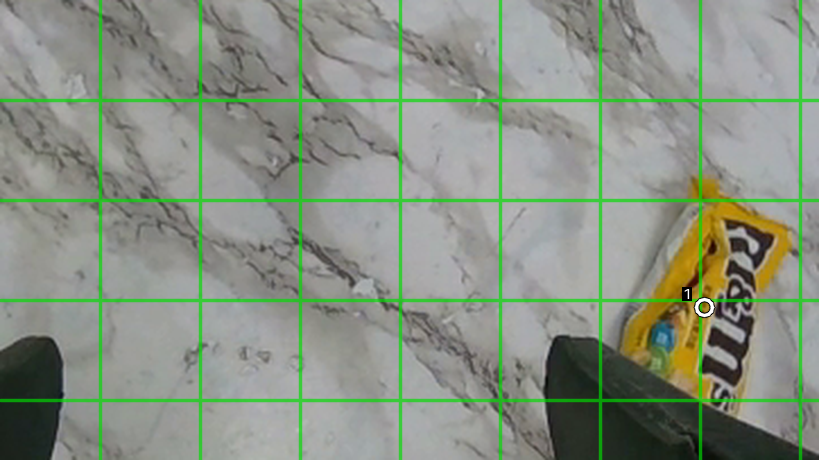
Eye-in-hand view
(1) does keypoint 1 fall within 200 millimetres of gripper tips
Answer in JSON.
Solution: {"result": false}
